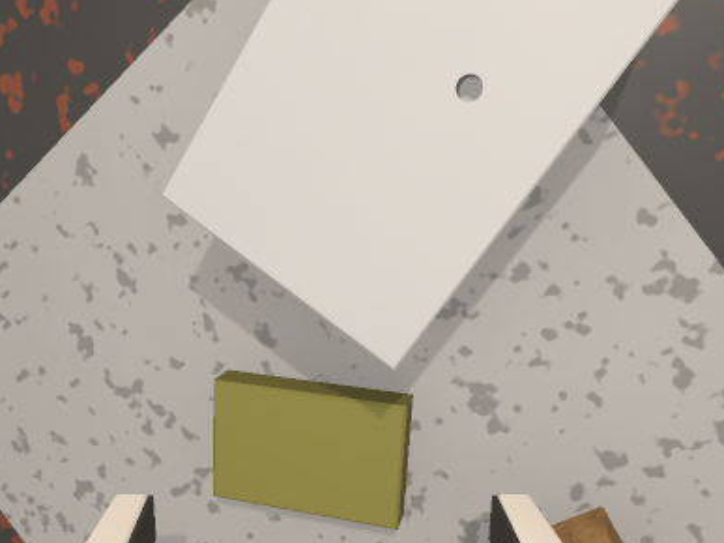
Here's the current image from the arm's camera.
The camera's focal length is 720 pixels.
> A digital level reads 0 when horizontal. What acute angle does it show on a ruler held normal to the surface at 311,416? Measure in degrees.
90°
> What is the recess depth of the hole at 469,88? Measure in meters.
0.006 m
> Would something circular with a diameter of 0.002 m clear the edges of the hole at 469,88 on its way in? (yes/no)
yes
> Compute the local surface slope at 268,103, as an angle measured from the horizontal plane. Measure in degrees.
0°
